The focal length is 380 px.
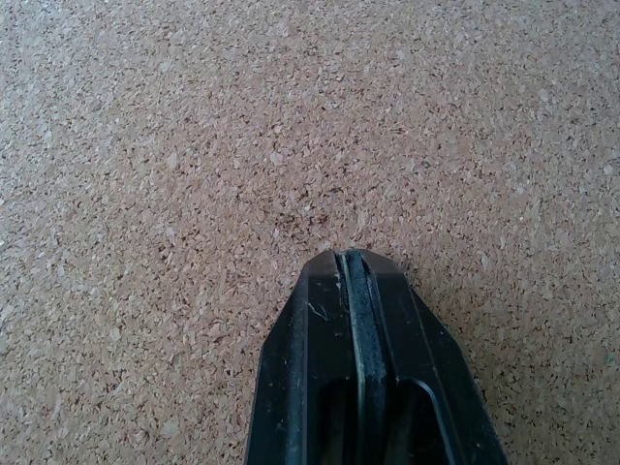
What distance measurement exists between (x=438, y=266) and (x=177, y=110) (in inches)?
3.73

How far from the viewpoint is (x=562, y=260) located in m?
0.10

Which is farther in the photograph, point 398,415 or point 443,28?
point 443,28

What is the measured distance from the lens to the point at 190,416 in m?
0.09

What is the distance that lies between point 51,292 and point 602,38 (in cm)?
18.9

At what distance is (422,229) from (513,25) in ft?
0.27

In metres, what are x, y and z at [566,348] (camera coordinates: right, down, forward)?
(0.065, 0.029, 0.095)

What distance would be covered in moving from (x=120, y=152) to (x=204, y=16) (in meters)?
0.06

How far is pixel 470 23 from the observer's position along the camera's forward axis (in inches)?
5.14

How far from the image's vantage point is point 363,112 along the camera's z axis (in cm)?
12.1

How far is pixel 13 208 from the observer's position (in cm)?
11.5

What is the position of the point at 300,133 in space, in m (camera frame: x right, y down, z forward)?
(-0.003, -0.032, 0.119)

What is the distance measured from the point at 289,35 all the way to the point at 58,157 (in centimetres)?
8.7

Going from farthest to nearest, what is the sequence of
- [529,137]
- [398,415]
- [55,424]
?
[529,137], [55,424], [398,415]

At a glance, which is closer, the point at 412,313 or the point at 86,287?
the point at 412,313

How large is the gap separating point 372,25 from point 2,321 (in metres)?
0.15

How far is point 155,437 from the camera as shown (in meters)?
0.09

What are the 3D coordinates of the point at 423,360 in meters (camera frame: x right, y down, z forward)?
(0.018, 0.020, 0.061)

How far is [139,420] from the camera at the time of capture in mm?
94

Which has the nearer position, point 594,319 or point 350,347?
point 350,347

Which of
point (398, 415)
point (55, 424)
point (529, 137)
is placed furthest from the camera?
point (529, 137)

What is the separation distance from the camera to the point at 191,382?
0.317 ft

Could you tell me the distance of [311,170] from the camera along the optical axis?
4.53 inches
